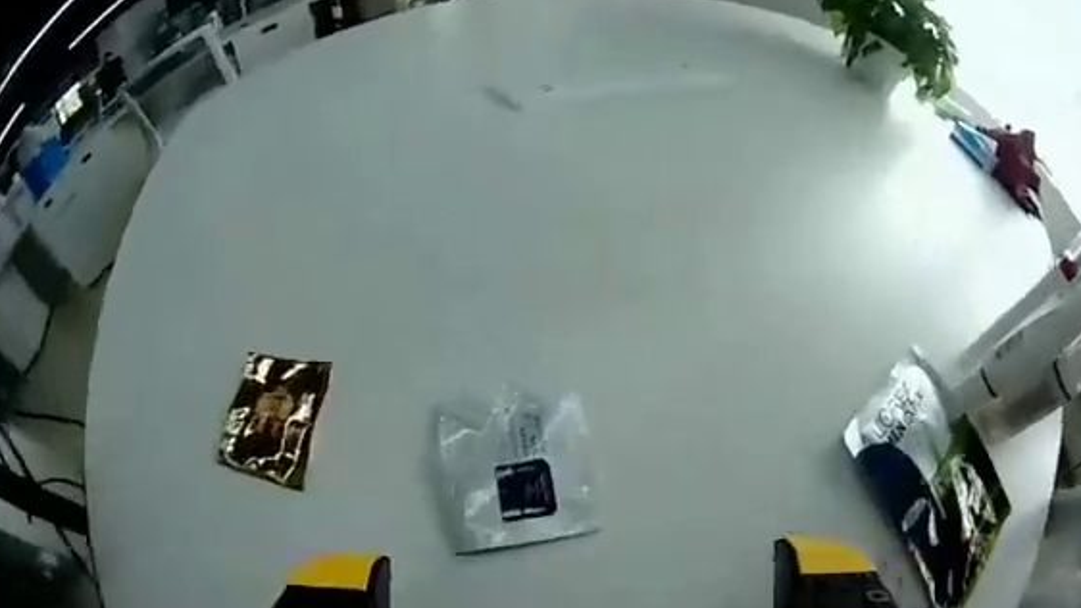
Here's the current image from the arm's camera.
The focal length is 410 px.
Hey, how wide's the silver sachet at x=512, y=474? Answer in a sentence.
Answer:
The span of the silver sachet at x=512, y=474 from edge to edge is 6.0 cm.
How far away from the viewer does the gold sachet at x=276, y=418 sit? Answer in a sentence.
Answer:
From the viewpoint of this photo, the gold sachet at x=276, y=418 is 16.0 cm away.
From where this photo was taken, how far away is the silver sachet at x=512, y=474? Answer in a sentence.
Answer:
From where the picture was taken, the silver sachet at x=512, y=474 is about 15.9 cm away.
